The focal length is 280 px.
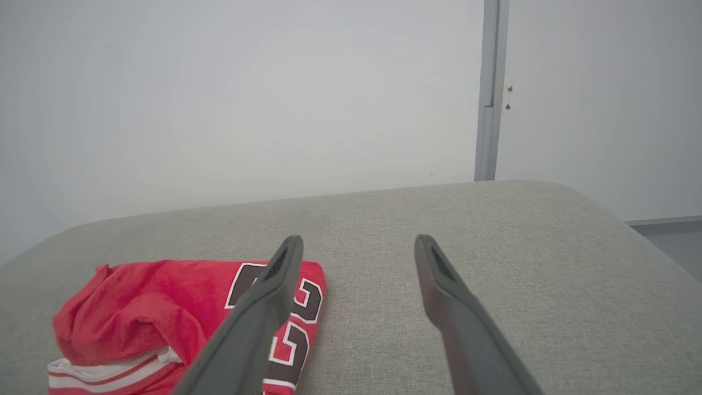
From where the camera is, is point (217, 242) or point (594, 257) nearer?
point (594, 257)

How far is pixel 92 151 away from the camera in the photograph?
70.0 cm

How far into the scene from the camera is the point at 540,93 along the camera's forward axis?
2.108 ft

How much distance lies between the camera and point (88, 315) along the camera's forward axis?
0.187m

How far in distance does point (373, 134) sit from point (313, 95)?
15.8 centimetres

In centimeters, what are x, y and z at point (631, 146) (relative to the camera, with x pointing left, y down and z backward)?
(-70.5, -13.1, -67.1)

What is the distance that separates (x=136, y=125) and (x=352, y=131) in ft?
1.705

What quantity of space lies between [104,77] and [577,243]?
3.073ft

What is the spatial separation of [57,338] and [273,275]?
0.701ft

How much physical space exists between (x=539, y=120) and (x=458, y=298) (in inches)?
29.86

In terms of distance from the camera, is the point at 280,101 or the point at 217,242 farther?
the point at 280,101

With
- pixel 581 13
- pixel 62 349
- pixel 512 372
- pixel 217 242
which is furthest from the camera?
pixel 581 13

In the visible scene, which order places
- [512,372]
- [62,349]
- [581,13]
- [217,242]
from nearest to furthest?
[512,372] → [62,349] → [217,242] → [581,13]

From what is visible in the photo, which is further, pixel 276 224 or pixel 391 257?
pixel 276 224

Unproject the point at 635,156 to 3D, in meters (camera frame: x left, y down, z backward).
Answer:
(-0.728, -0.107, -0.680)

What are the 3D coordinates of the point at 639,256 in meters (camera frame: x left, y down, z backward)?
(-0.303, 0.062, -0.272)

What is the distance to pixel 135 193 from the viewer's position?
0.739 metres

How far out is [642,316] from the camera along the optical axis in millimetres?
209

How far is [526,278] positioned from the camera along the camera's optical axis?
0.261m

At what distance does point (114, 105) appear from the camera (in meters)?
0.652

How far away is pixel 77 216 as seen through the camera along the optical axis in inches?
30.74

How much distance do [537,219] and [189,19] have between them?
2.387 ft

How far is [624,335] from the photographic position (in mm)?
197
